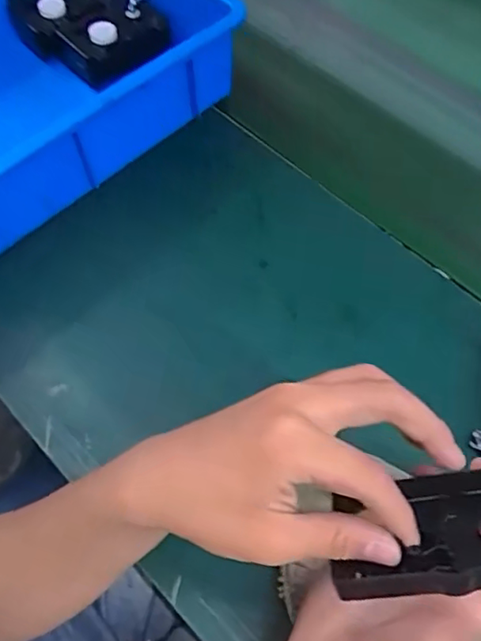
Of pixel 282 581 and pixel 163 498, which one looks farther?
pixel 282 581

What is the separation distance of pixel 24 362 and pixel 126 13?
16.10 inches

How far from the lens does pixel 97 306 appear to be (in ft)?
1.806

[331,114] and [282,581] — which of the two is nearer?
[282,581]

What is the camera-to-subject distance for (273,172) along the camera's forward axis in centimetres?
60.3

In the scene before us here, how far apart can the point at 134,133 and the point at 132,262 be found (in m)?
0.127

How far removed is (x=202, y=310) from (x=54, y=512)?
218 millimetres

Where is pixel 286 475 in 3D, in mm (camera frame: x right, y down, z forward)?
(20, 68, 261)

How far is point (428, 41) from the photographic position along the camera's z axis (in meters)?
0.749

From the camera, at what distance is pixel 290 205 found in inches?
22.75

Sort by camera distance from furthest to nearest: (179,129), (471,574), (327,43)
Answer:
(327,43), (179,129), (471,574)

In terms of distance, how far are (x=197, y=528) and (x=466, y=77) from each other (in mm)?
654

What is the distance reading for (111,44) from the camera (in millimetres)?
635

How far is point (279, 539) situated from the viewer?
274 mm

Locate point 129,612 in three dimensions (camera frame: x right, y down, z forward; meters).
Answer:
(-0.095, 0.250, 0.505)

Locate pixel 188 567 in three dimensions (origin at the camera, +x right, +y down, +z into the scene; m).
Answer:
(-0.037, 0.175, 0.420)

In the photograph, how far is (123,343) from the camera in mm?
540

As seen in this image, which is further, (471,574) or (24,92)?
(24,92)

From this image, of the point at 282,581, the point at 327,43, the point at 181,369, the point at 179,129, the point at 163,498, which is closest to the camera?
the point at 163,498

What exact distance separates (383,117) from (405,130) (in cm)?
3.0

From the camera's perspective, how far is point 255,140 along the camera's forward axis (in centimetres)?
63.3

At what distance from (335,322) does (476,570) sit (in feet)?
0.901

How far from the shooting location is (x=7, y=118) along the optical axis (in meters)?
0.665
